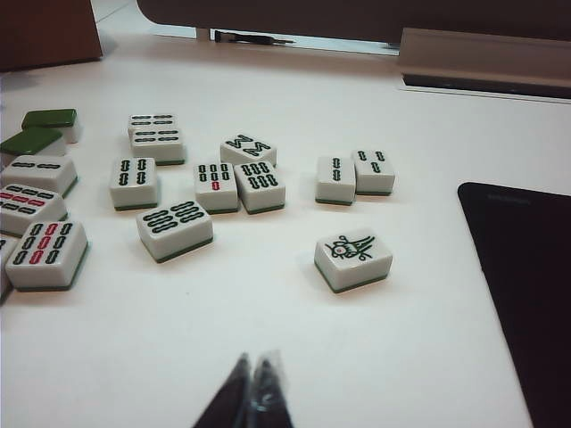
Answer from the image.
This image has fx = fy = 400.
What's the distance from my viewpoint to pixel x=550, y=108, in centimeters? Maybe 55.3 cm.
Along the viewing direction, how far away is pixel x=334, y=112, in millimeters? The depth is 497 mm.
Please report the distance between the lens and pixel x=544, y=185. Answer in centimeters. It's 39.3 cm away.
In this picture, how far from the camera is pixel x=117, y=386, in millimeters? Around 210 mm.
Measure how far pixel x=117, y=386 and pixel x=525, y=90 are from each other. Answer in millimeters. Best guess: 645 mm.
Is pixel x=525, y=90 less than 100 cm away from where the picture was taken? yes
